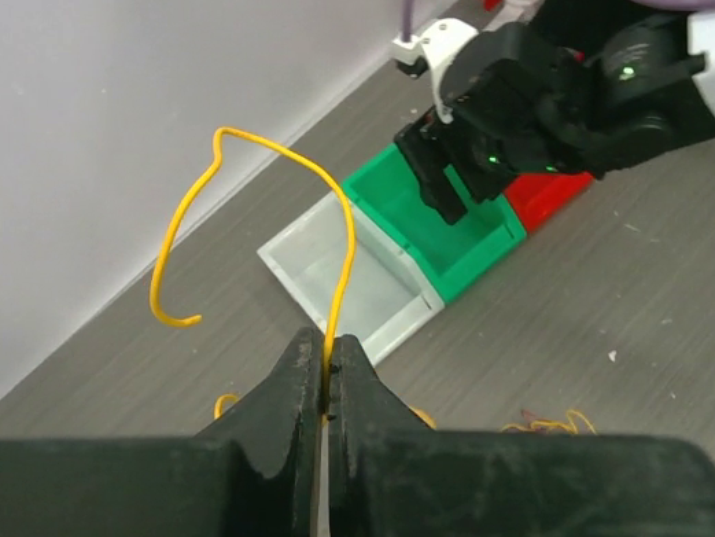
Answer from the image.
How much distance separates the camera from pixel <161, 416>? The depth is 69.6 centimetres.
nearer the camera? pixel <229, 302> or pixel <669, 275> That would be pixel <669, 275>.
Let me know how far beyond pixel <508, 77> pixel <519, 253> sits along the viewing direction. Approximately 30.0 centimetres.
